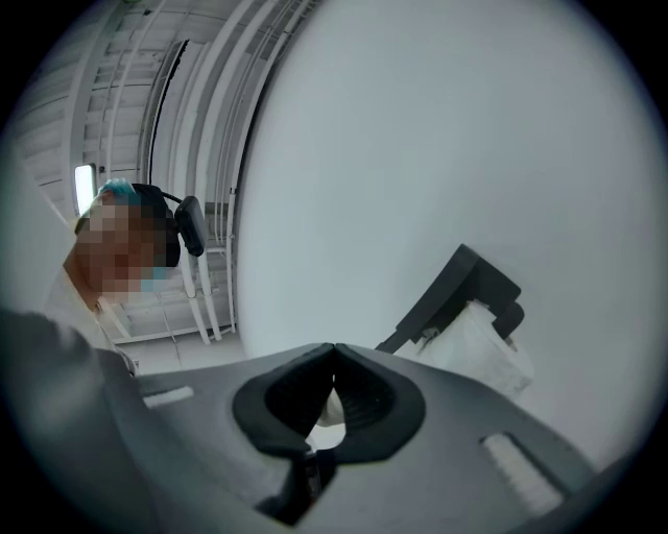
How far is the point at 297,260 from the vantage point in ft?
1.75

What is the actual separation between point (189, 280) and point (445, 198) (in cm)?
204.6

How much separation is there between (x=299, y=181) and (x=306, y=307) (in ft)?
1.41

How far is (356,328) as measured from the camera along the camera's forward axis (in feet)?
1.20

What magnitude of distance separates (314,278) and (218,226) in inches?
57.67

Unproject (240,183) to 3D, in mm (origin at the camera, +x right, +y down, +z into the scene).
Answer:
(-896, -790, 1257)

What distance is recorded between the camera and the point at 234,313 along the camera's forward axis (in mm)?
1954

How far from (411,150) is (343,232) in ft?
0.72

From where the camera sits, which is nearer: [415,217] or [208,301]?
[415,217]

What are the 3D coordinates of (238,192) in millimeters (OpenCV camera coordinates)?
(-947, -725, 1317)

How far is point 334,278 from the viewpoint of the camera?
40.5 cm

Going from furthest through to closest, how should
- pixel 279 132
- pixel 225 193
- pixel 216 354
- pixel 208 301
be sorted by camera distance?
pixel 216 354
pixel 208 301
pixel 225 193
pixel 279 132

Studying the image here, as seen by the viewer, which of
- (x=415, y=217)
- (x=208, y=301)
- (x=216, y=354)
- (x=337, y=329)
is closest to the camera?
(x=415, y=217)

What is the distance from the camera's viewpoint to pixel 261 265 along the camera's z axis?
0.85 m

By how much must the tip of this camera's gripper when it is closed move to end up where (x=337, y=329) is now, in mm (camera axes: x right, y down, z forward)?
(13, 119, 309)

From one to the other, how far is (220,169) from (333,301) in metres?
1.48

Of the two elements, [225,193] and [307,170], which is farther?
[225,193]

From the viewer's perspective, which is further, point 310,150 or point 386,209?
point 310,150

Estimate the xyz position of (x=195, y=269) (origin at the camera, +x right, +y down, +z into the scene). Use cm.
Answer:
(-163.3, 3.6, 148.9)

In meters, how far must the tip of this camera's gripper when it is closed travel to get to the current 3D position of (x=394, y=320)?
0.23

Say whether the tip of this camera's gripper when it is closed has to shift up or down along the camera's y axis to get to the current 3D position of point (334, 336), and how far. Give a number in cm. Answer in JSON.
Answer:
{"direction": "down", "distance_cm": 14.7}

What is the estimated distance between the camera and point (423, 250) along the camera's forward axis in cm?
24.2

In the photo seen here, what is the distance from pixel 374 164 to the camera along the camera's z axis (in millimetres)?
285

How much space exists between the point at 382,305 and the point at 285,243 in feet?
1.46

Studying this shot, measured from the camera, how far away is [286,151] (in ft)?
1.83

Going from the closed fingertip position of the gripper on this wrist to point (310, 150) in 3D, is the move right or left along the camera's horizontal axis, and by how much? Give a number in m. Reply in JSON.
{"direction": "left", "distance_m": 0.073}

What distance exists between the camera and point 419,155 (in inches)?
8.68
